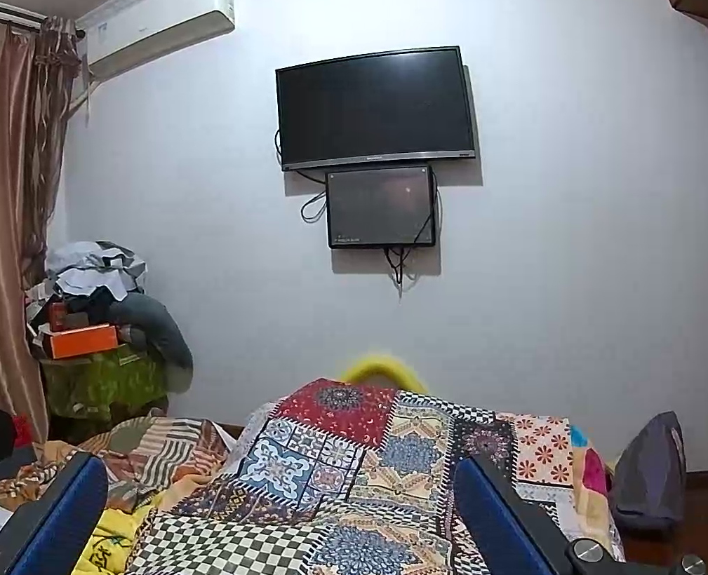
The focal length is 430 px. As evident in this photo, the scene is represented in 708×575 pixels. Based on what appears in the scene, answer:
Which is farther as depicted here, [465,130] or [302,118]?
[302,118]

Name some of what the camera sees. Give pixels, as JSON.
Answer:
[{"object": "grey bag", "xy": [649, 474]}, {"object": "yellow blanket", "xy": [79, 569]}]

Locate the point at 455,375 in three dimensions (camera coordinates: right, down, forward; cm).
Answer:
(39.2, 32.4, 160.5)

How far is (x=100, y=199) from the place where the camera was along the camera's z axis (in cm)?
194.4

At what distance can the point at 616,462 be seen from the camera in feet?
4.65

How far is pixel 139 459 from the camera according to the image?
3.400 ft

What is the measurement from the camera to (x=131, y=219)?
1902 millimetres

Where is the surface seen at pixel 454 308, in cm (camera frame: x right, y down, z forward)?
(37.4, 7.0, 158.2)

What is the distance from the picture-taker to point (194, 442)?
1.13m

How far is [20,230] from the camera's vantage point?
5.493 ft

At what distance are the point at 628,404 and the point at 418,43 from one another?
159.9cm

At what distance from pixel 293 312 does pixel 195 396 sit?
66.7 centimetres

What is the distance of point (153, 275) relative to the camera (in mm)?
1894

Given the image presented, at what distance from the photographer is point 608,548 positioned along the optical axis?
0.57 metres

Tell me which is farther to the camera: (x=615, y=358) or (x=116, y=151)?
(x=116, y=151)

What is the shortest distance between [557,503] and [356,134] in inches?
52.45

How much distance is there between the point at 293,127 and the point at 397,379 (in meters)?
1.05

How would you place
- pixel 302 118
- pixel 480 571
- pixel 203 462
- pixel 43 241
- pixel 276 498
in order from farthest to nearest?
1. pixel 43 241
2. pixel 302 118
3. pixel 203 462
4. pixel 276 498
5. pixel 480 571
